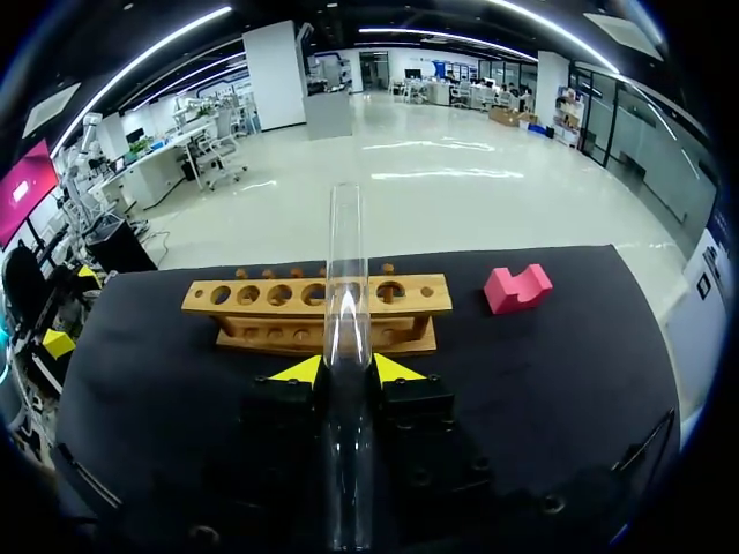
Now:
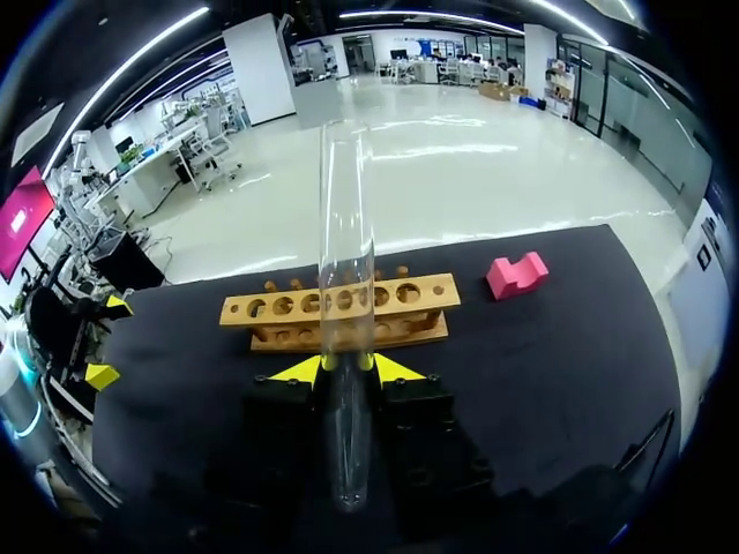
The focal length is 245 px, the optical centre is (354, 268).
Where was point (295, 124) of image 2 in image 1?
[304, 133]
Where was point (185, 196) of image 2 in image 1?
[188, 194]
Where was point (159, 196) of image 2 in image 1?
[163, 191]
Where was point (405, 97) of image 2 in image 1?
[416, 117]
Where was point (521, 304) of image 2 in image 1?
[520, 320]
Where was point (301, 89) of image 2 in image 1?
[314, 99]
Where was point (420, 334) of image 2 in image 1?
[404, 345]
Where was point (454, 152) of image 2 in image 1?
[459, 174]
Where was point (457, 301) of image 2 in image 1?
[449, 306]
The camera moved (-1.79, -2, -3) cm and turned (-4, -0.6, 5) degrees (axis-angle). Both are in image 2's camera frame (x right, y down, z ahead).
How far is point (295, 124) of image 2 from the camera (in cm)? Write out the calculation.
In image 1: (304, 133)
Lens distortion: too large to triangulate
Depth by eye ≈ 367.1 cm
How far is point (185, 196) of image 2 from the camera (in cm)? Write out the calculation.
In image 1: (188, 194)
Lens distortion: too large to triangulate
Depth by eye ≈ 253.7 cm
